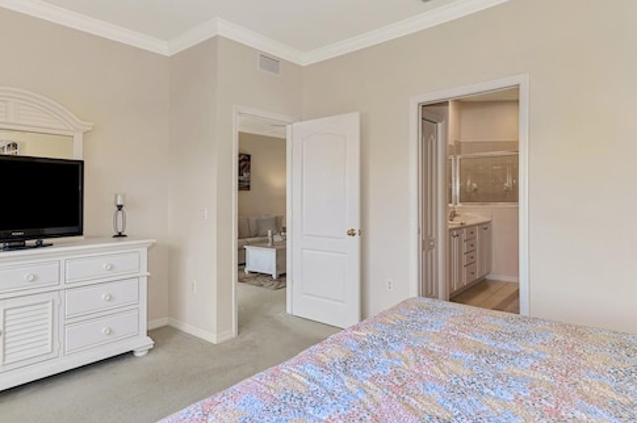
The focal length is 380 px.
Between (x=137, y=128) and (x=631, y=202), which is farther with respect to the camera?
(x=137, y=128)

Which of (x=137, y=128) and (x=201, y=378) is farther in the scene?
(x=137, y=128)

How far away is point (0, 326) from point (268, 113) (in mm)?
2713

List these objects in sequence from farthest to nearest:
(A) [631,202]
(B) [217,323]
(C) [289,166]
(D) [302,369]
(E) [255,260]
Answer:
(E) [255,260]
(C) [289,166]
(B) [217,323]
(A) [631,202]
(D) [302,369]

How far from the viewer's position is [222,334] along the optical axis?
3.35 m

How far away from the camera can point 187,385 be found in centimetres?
254

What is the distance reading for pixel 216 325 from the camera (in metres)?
3.29

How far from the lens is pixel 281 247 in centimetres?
587

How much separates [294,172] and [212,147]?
1053 millimetres

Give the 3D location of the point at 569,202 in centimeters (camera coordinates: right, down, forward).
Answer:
(167, -6, 274)

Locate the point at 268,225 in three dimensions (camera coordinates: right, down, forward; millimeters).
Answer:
(-1024, 269, 7543)

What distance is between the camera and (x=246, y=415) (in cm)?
101

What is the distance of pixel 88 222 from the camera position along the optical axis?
122 inches

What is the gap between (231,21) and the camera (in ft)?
10.5

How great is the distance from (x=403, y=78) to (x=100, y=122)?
272 centimetres

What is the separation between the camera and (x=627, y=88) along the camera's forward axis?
2.54 meters

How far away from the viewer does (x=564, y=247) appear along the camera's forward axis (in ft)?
9.07

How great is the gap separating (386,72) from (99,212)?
113 inches

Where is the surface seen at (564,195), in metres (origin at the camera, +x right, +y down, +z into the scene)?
(1.64, -0.12, 2.75)

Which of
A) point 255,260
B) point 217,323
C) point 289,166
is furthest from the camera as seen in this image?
point 255,260

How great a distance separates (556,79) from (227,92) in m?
2.50

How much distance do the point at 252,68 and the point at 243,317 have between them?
8.24ft
